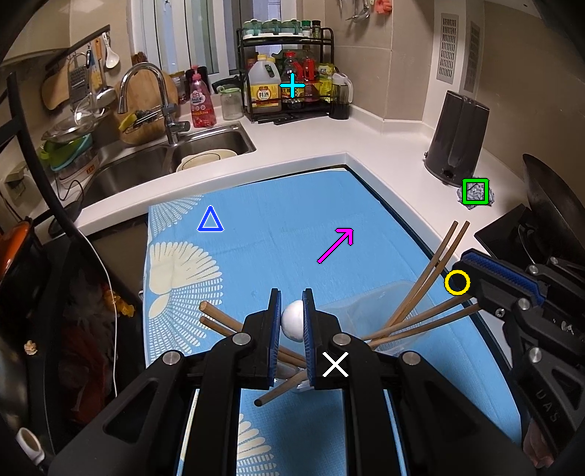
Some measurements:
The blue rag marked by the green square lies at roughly 448mm from the camera.
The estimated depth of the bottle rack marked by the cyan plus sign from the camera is 768mm.
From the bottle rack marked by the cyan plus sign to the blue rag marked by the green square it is 757mm.
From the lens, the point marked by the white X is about 67mm away.
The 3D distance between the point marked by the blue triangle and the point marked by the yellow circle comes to 462mm.
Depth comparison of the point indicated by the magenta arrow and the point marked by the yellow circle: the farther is the point indicated by the magenta arrow.
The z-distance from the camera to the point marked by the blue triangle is 470mm.
